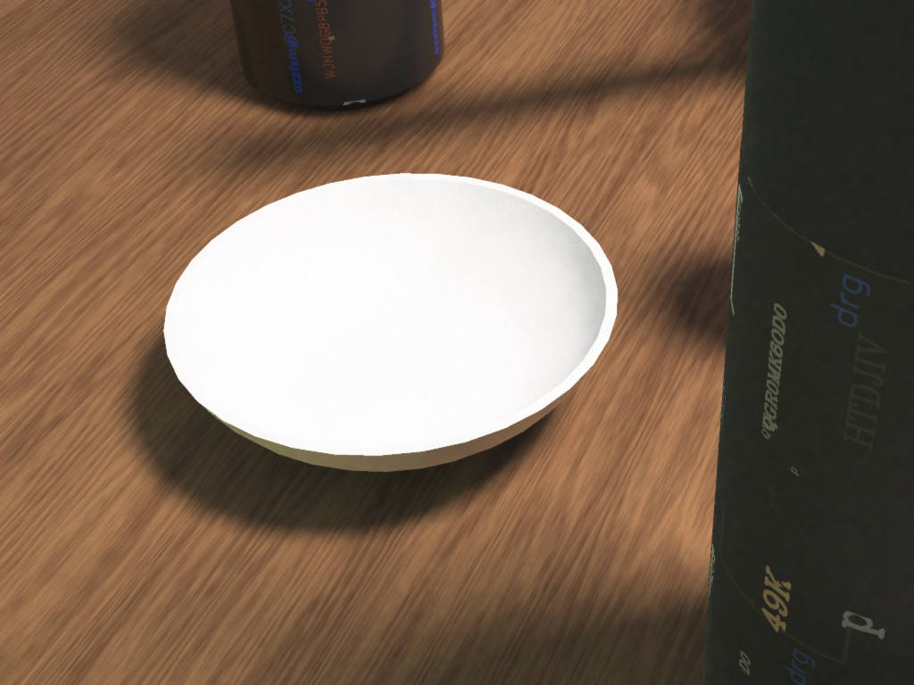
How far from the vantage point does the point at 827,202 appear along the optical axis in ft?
0.726

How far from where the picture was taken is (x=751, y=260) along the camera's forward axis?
9.72 inches

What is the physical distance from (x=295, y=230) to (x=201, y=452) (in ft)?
0.263

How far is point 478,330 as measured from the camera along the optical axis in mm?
447

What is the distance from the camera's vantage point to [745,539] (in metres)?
0.281

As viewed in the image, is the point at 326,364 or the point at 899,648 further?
the point at 326,364

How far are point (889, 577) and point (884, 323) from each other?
0.055 meters

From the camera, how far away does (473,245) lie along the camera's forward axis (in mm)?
461

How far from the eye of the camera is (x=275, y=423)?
415 mm

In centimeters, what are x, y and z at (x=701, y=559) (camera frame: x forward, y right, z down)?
(37.8, 6.2, 5.5)

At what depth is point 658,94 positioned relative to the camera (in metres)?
0.555

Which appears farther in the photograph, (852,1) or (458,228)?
(458,228)

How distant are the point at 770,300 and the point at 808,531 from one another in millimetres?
45

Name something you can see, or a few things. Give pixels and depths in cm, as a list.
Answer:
- bowl (391, 320): 45.3 cm

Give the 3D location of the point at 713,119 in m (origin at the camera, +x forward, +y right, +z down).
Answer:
(0.539, 0.093, -0.081)

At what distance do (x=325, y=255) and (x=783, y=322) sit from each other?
0.241 metres

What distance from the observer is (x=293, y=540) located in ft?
1.283

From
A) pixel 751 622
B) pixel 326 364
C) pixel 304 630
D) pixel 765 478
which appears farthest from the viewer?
pixel 326 364
